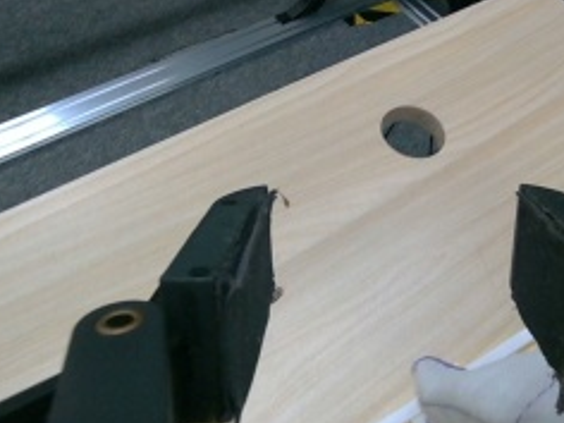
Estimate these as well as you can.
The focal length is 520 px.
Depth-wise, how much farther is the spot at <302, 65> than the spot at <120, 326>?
roughly 47.2 inches
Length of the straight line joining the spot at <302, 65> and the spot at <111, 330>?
roughly 49.6 inches
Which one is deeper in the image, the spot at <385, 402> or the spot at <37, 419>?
the spot at <385, 402>
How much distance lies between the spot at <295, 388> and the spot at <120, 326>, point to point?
roughly 9.0 inches
